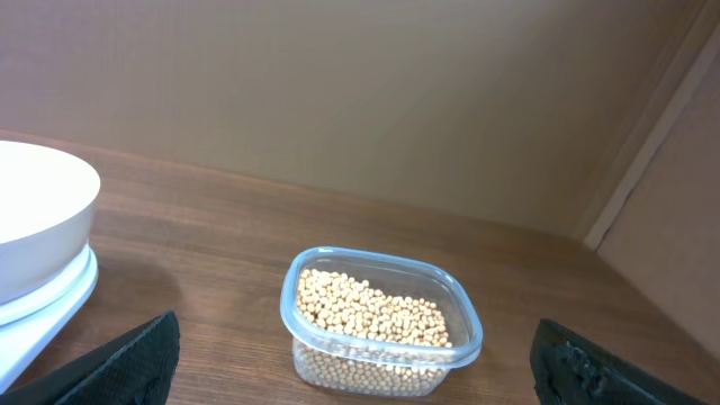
gripper lateral delta to the white scale at (38,313): Left by 23.0 centimeters.
left or right from the gripper to the white bowl at (48,180): Left.
forward reach from fingertips to the white scale at (38,313): 13.0 centimeters.
forward TCP travel left to the white bowl at (48,180): 22.8 centimeters.
